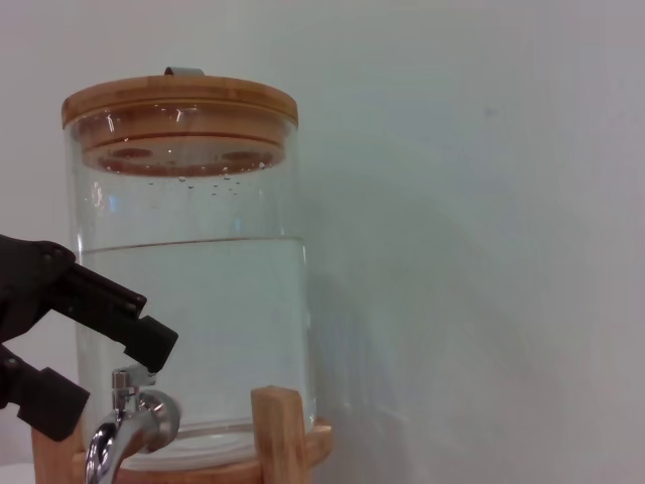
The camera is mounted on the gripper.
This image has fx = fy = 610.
In terms of depth, which comes first from the camera: the chrome faucet at (x=127, y=427) or point (x=354, y=201)? The chrome faucet at (x=127, y=427), by the look of it.
What is the depth value of the wooden lid at (x=179, y=101)? Maybe 0.349 m.
Depth order question: does point (x=343, y=324) come after point (x=513, y=197) going away from the camera? Return a boolean. True
From the viewpoint of this shot, is point (x=157, y=238) under 0.19 m away? Return a boolean. False
